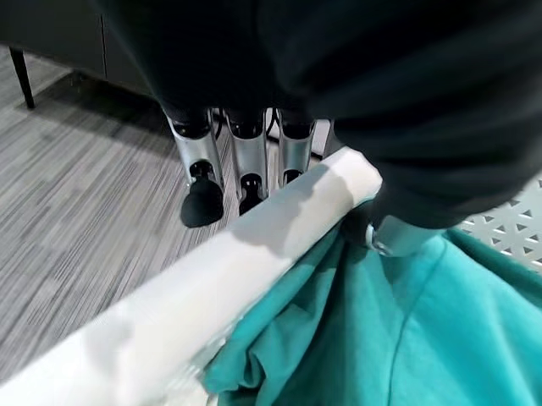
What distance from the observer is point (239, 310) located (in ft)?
0.30

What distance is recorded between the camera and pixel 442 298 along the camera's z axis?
110 millimetres

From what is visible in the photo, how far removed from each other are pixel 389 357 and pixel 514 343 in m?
0.05

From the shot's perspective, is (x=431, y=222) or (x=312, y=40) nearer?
(x=312, y=40)

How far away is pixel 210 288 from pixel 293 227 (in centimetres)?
4.0

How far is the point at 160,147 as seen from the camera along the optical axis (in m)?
1.06

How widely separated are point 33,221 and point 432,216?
956 millimetres

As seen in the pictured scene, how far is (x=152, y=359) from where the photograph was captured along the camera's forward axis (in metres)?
0.08

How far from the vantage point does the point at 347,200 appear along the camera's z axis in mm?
119

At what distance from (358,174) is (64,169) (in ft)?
3.35

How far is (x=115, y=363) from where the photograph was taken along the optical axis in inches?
2.95

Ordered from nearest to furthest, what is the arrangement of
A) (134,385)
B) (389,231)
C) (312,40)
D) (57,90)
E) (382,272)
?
1. (312,40)
2. (134,385)
3. (389,231)
4. (382,272)
5. (57,90)

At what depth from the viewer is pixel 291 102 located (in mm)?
83

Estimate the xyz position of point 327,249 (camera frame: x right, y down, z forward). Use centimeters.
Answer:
(2.3, 1.4, 12.0)

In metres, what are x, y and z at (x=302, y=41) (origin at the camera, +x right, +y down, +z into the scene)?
(0.005, -0.036, 0.054)

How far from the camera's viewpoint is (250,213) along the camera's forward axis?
0.366 ft

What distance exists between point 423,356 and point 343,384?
34 millimetres

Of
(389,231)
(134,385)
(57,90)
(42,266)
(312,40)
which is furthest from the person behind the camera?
(57,90)

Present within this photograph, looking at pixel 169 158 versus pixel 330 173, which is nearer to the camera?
pixel 330 173

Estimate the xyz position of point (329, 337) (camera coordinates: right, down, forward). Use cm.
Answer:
(2.2, 4.9, 10.9)

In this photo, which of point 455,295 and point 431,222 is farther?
point 455,295

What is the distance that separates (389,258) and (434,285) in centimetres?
2.0

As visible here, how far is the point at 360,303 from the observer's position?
0.355 feet
